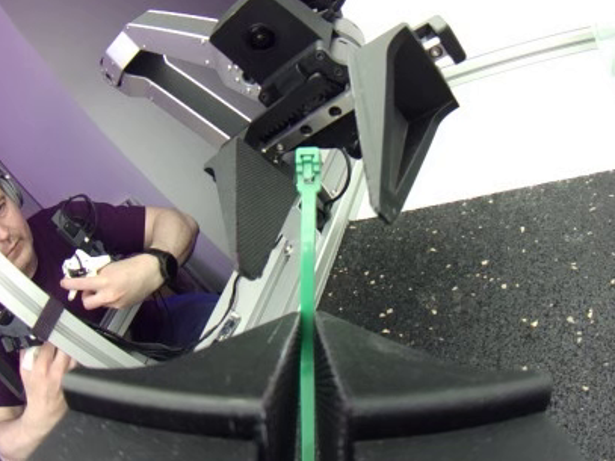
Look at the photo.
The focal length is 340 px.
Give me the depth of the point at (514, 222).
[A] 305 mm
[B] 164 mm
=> A
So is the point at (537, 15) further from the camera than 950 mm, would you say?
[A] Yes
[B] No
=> B
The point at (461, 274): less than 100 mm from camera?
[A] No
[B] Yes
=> A
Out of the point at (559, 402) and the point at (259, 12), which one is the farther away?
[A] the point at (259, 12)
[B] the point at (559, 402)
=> B
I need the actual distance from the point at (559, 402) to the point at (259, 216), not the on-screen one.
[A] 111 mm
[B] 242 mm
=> B
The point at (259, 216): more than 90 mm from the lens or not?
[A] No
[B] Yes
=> B
